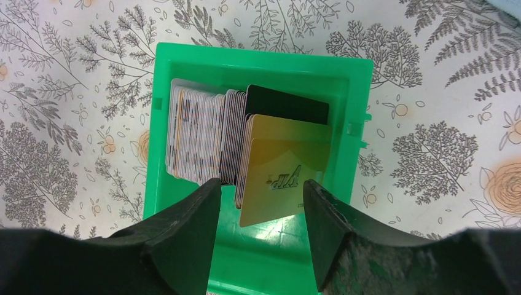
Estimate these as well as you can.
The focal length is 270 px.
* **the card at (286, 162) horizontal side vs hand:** right
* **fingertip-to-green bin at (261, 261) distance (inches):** 4.2
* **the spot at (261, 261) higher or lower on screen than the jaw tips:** lower
